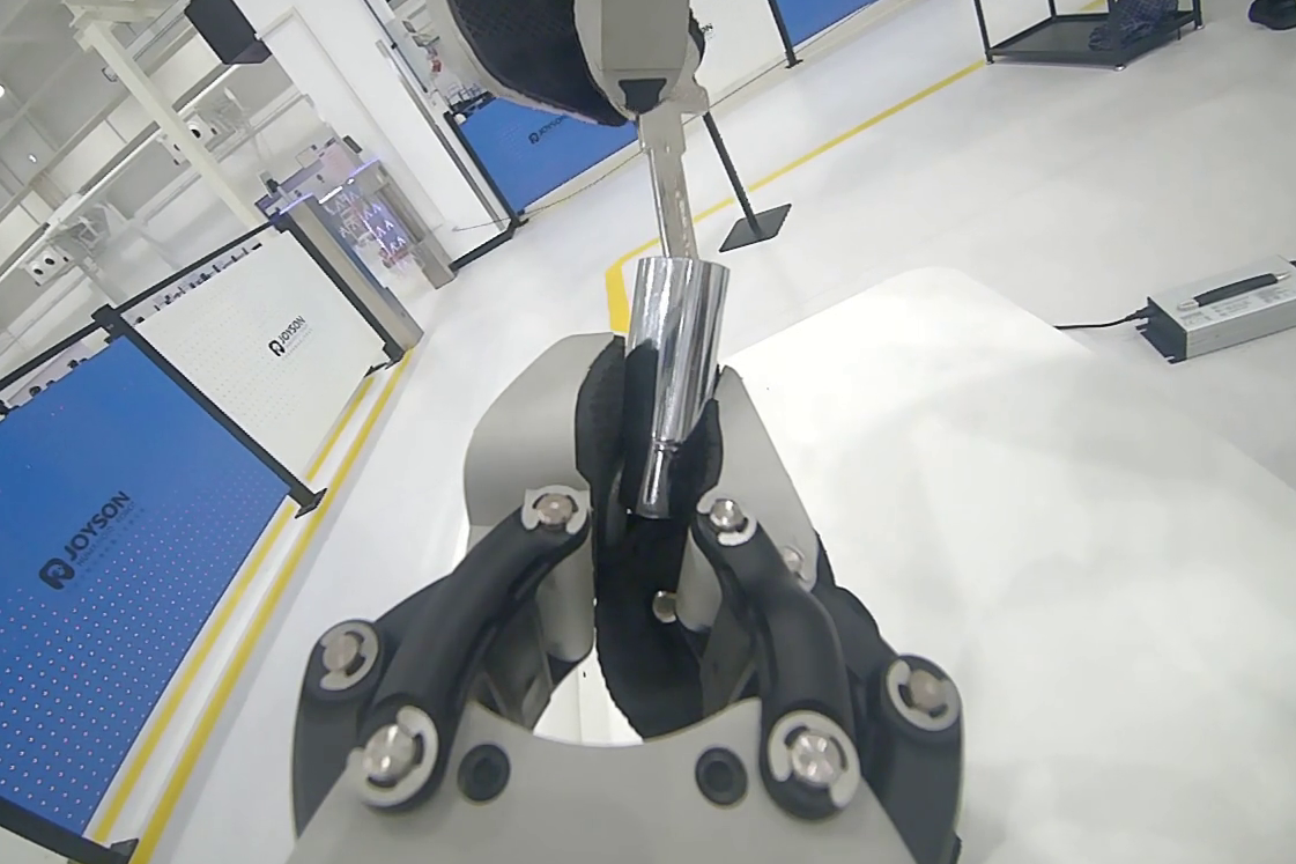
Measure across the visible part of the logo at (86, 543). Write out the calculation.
Actual span: about 37.4 cm
Endpoints: (46, 585), (130, 499)
Span in the image = sqrt((130 - 46)^2 + (585 - 499)^2) = 120 px
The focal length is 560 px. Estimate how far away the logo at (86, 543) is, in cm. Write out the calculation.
Distance from the camera = focal length * actual span / span in the image = 560 * 37.4 / 120 = 174.5 cm
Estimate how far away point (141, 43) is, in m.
4.58
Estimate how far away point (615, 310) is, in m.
2.60
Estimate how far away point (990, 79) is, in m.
2.45
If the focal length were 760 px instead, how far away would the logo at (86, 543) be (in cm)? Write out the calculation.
Distance from the camera = focal length * actual span / span in the image = 760 * 37.4 / 120 = 236.9 cm
